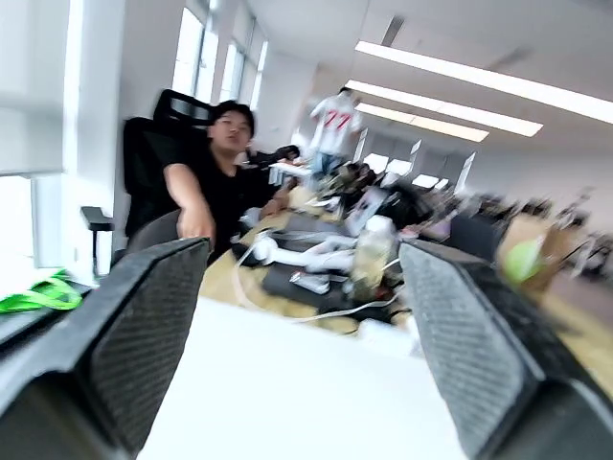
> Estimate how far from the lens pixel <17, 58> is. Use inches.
Approx. 43.8 inches.
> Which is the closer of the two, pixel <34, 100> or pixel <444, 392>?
Pixel <444, 392>.
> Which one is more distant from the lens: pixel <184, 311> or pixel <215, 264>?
Pixel <215, 264>.
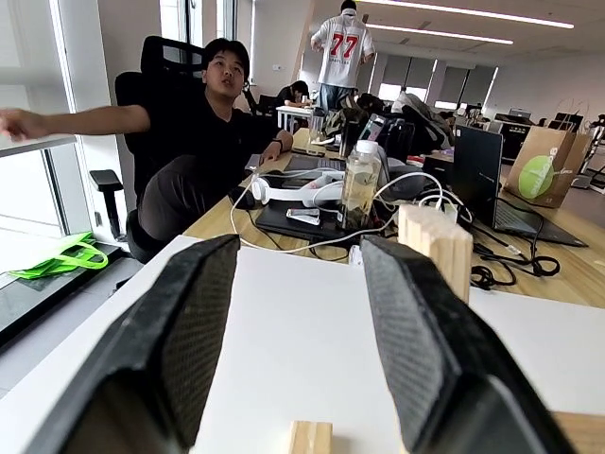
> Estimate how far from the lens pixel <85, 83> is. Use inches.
Approx. 50.1 inches.
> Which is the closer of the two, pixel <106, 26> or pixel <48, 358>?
Pixel <48, 358>.
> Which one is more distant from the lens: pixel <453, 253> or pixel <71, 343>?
Pixel <71, 343>.
